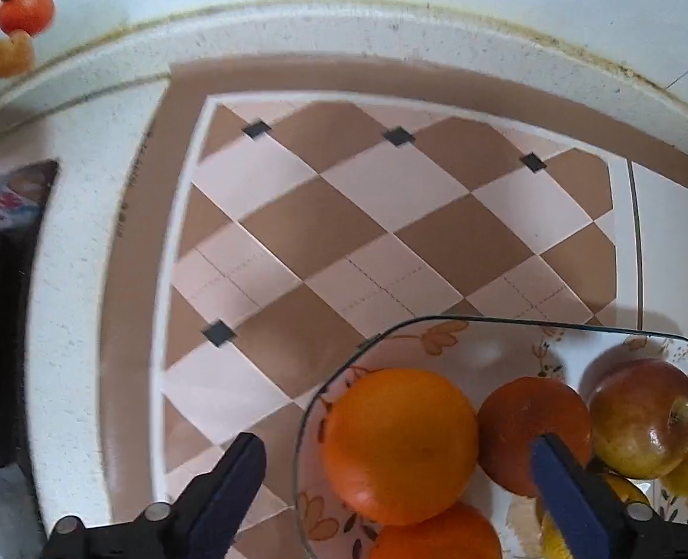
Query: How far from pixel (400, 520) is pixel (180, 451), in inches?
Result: 5.0 inches
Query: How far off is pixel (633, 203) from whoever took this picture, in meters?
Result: 0.186 meters
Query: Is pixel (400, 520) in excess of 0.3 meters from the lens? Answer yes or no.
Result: no
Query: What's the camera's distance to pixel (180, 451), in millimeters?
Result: 171 millimeters
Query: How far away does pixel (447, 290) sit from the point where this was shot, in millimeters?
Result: 180 millimeters
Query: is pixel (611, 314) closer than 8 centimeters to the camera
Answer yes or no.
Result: no
